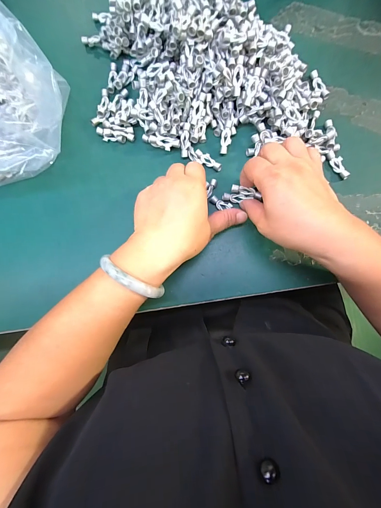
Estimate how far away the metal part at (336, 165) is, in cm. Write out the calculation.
Edge pixels: (329, 151), (346, 179)
Actual size ≈ 3.9 cm
Apparent size = sqrt((346 - 329)^2 + (179 - 151)^2) = 33 px
Focal length ≈ 240 px
Depth = focal length * actual size / apparent size = 240 * 3.9 / 33 = 28.4 cm
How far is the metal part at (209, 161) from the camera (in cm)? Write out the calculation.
Edge pixels: (195, 152), (221, 165)
Actual size ≈ 3.6 cm
Apparent size = sqrt((221 - 195)^2 + (165 - 152)^2) = 29 px
Depth = focal length * actual size / apparent size = 240 * 3.6 / 29 = 29.8 cm
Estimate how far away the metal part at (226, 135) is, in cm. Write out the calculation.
Edge pixels: (227, 120), (224, 154)
Actual size ≈ 4.2 cm
Apparent size = sqrt((227 - 224)^2 + (154 - 120)^2) = 34 px
Depth = focal length * actual size / apparent size = 240 * 4.2 / 34 = 29.6 cm
